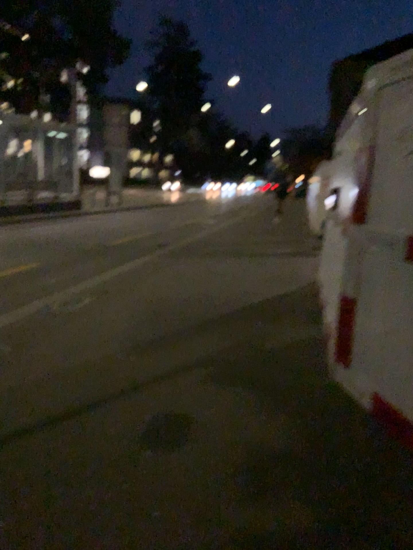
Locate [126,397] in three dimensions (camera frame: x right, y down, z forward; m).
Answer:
(-0.49, 0.80, 2.89)

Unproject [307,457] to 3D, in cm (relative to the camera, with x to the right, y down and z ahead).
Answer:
(52, 96, 234)

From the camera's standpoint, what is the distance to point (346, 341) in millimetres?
3295

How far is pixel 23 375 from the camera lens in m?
3.13

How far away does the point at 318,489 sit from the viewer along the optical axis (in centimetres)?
209

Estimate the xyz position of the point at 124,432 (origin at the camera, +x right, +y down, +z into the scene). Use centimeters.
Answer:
(-43, 88, 249)

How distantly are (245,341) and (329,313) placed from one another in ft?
3.01

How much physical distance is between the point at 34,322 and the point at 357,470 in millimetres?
3170

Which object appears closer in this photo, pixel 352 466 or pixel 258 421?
pixel 352 466

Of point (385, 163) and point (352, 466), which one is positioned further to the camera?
point (385, 163)

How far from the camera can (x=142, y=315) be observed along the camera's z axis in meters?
4.66

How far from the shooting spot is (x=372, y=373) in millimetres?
2900

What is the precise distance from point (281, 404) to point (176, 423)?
72cm

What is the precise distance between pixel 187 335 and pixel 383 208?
2.04m

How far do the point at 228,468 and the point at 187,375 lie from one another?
1.09m

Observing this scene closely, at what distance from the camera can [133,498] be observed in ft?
6.50

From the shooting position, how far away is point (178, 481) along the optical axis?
211 cm

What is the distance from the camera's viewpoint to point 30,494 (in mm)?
1976

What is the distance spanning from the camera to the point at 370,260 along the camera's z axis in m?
2.94

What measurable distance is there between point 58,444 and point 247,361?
5.46 ft
